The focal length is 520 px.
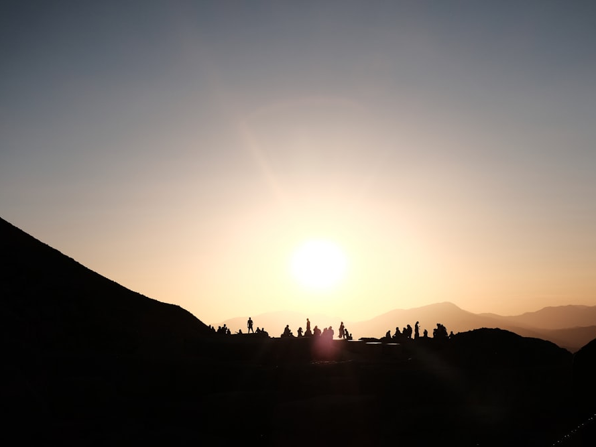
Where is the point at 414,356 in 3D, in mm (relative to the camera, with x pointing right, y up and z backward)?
(6820, -7813, -30304)

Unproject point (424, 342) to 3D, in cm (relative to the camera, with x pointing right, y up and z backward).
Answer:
(866, -818, -3543)

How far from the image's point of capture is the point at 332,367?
23.1 m

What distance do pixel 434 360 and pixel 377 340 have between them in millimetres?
11534

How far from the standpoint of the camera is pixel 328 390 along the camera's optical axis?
20644mm

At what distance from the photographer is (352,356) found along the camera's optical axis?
30.6 m

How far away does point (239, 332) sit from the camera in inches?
1484

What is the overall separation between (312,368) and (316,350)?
743cm

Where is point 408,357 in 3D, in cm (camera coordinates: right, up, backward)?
(656, -797, -3075)

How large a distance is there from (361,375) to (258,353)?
8.55m

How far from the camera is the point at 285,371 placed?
2258cm

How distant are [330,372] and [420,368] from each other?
436 centimetres

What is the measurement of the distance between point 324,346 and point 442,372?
9.36 m

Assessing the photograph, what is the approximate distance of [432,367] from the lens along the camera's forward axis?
24005 mm

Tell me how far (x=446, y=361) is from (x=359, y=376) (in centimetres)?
770

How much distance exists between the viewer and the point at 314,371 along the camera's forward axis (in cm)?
2256

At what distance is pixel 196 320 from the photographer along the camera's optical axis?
58738 millimetres

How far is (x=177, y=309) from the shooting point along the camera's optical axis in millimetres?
58105
